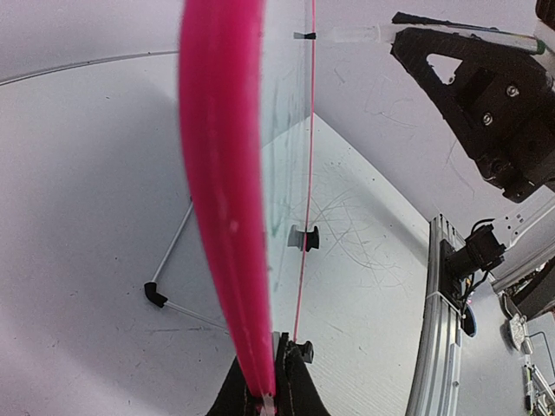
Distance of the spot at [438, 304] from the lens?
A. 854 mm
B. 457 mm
B
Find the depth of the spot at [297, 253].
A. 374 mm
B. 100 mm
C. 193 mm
A
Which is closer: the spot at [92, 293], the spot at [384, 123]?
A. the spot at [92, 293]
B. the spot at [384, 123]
A
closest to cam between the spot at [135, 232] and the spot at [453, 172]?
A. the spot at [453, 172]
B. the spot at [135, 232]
B
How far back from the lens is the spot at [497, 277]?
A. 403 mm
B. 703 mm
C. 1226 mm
B
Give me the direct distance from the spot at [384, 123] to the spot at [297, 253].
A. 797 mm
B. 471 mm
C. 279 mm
B
